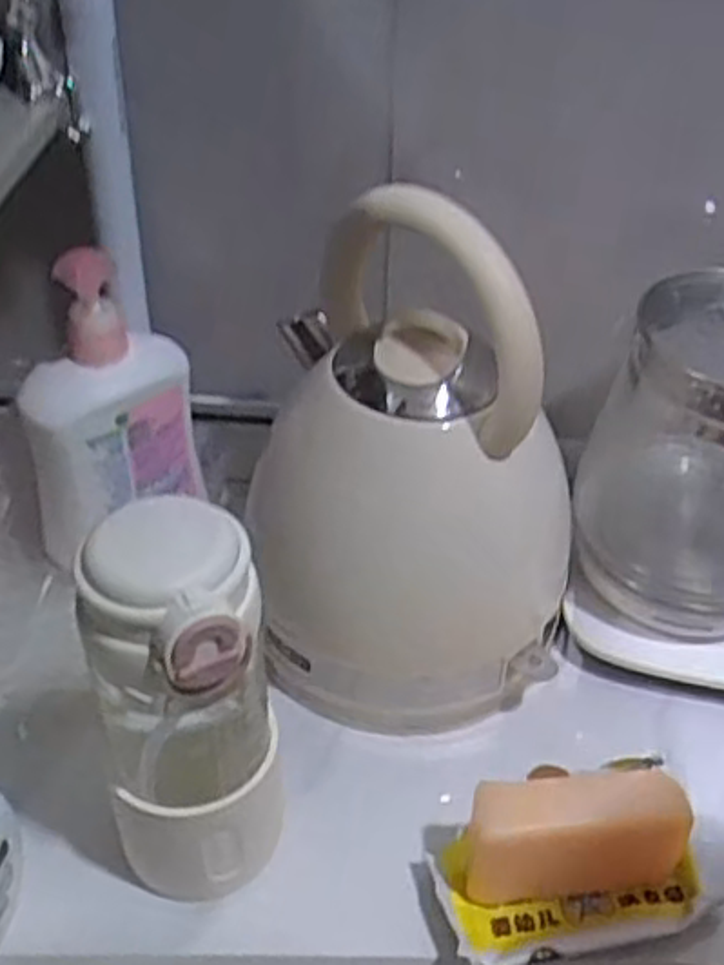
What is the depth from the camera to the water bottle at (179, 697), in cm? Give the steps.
Edges: (156, 497), (203, 900)
Real span parallel to the image plane ≈ 17.6 cm
Apparent span = sqrt((203 - 156)^2 + (900 - 497)^2) = 406 px
Focal length ≈ 1030 px
Depth = focal length * real span / apparent span = 1030 * 17.6 / 406 = 44.7 cm
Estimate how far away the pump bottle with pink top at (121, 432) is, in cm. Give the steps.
Edges: (97, 247), (66, 578)
Real span parallel to the image plane ≈ 18.8 cm
Apparent span = sqrt((97 - 66)^2 + (578 - 247)^2) = 332 px
Depth = focal length * real span / apparent span = 1030 * 18.8 / 332 = 58.3 cm
